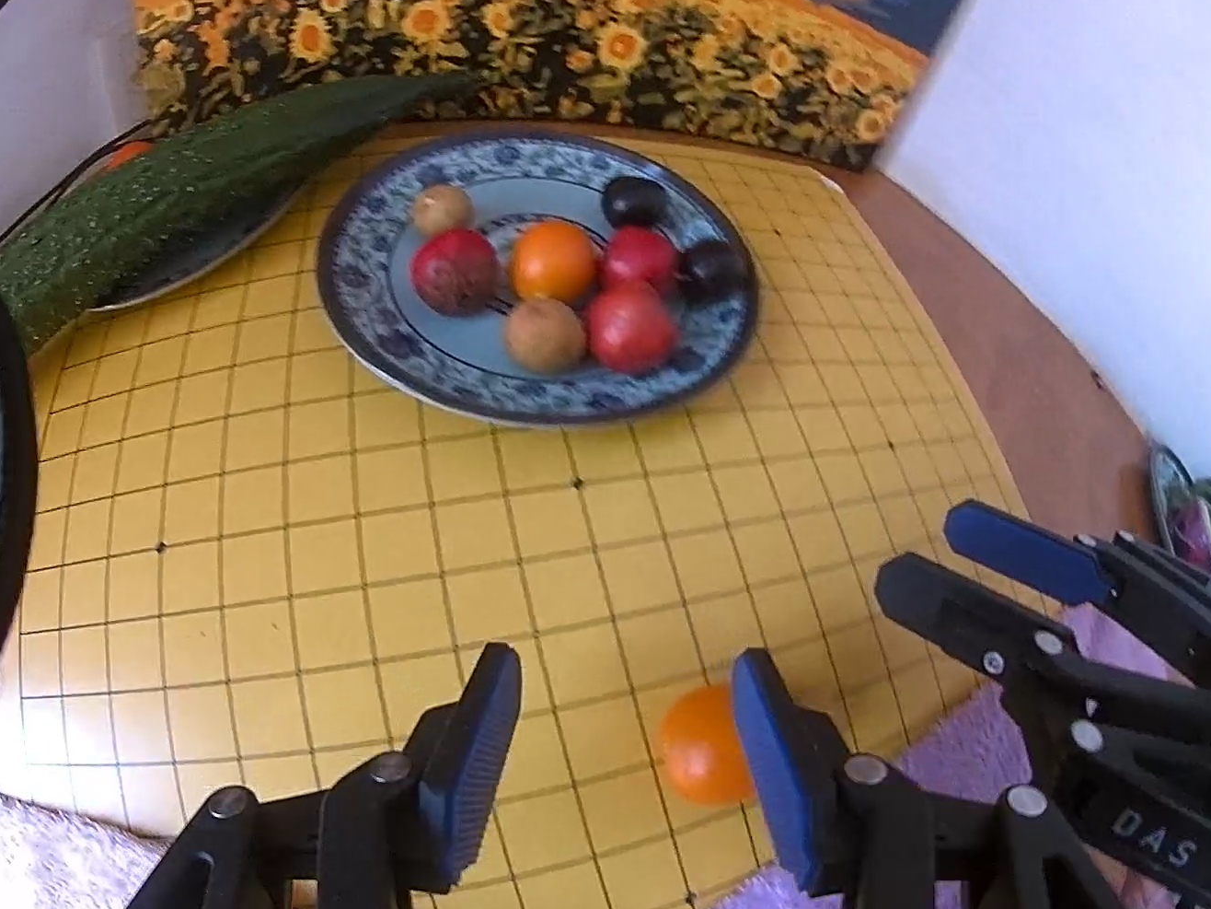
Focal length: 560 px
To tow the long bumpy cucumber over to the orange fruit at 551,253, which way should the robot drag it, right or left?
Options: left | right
right
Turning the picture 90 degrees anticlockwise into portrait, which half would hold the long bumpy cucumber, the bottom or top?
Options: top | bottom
bottom
